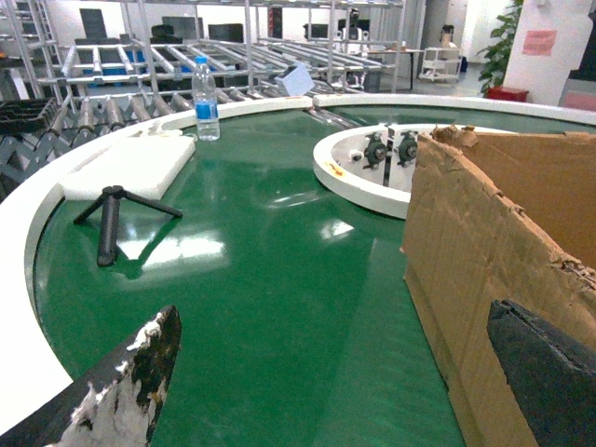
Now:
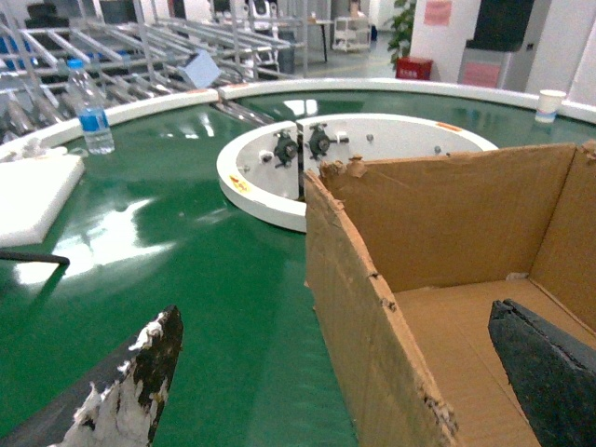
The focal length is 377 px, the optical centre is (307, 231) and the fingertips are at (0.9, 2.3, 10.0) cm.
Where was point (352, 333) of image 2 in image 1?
[462, 268]
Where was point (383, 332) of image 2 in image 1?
[509, 236]
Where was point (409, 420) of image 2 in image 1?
[538, 301]
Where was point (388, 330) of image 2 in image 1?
[518, 228]
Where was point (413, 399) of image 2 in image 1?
[547, 275]
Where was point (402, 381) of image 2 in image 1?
[532, 269]
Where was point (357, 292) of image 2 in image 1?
[475, 221]
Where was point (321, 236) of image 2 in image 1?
[432, 189]
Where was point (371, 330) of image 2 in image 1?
[491, 246]
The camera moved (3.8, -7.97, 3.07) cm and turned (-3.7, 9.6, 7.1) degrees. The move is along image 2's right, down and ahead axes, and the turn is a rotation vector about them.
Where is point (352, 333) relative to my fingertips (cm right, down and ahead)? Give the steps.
Match in image 1: (462, 268)
Lens distortion: small
Without the rotation = (462, 268) rotated by (3.7, -9.6, -7.1) degrees = (394, 228)
Shift in y = 228 - 333 = -105 px
Pixels from centre = 228 - 231 = -3 px
Depth = (focal length · move down - pixels from centre · move ahead) / shift = (377 · (-7.97) - (-3) · 3.07) / (-105) = (-3004.69 - (-9.21)) / (-105) = -2995.48 / (-105) = 28.5 cm
Right of the camera = (x - centre x) · depth / focal length = (352 - 307) · 28.5 / 377 = 3.4 cm
Down from the camera = (y - centre y) · depth / focal length = (333 - 231) · 28.5 / 377 = 7.7 cm
Offset = (right, down, depth) - fingertips = (3.4, 7.7, 28.5) - (0.9, 2.3, 10.0) = (2.5, 5.4, 18.5) cm
Would the fingertips close on that exact spot? no
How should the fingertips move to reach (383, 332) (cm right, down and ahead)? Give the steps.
Match in image 1: (509, 236)
Lens distortion: small
Without the rotation = (509, 236) rotated by (3.7, -9.6, -7.1) degrees = (432, 193)
Shift in y = 193 - 332 = -139 px
Pixels from centre = 193 - 231 = -38 px
Depth = (focal length · move down - pixels from centre · move ahead) / shift = (377 · (-7.97) - (-38) · 3.07) / (-139) = (-3004.69 - (-116.66)) / (-139) = -2888.03 / (-139) = 20.8 cm
Right of the camera = (x - centre x) · depth / focal length = (383 - 307) · 20.8 / 377 = 4.2 cm
Down from the camera = (y - centre y) · depth / focal length = (332 - 231) · 20.8 / 377 = 5.6 cm
Offset = (right, down, depth) - fingertips = (4.2, 5.6, 20.8) - (0.9, 2.3, 10.0) = (3.3, 3.3, 10.8) cm
Would the fingertips close on that exact spot? no
